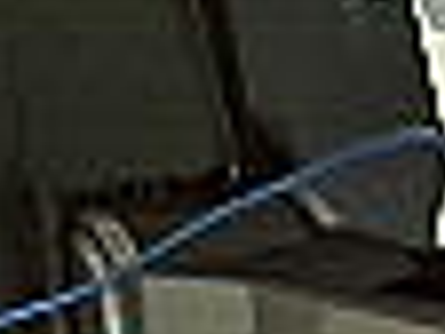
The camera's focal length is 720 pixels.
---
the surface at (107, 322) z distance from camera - 16.0 inches
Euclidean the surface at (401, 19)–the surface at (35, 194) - 16.6 inches
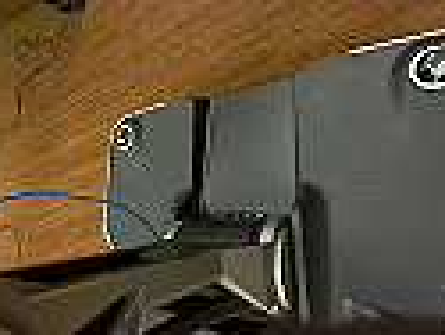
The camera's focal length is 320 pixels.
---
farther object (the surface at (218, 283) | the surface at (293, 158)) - the surface at (293, 158)
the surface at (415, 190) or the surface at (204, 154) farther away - the surface at (204, 154)
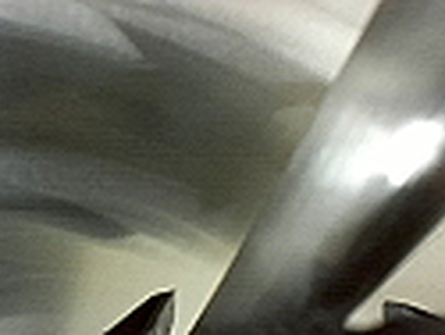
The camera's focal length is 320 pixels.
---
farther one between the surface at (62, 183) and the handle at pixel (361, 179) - the surface at (62, 183)
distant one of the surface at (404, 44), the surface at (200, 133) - the surface at (200, 133)
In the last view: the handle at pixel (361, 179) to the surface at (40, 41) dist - 4.8 inches
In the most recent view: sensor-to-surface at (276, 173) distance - 6.3 inches
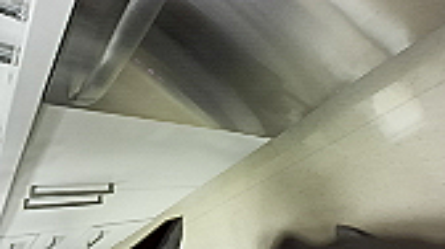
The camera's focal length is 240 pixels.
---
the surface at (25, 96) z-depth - 14.9 inches
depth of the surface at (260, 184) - 40.8 inches
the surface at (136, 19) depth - 11.0 inches
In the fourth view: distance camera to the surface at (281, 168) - 38.4 inches
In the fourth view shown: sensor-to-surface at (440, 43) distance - 26.5 inches
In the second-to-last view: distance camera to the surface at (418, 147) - 3.2 inches
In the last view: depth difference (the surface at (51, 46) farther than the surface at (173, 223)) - 8.5 inches
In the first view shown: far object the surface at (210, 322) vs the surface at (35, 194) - the surface at (35, 194)
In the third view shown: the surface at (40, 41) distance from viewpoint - 4.8 inches
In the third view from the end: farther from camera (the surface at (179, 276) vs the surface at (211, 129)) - the surface at (211, 129)
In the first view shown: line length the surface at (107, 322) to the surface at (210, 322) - 2.8 inches
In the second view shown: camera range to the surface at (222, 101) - 25.3 inches
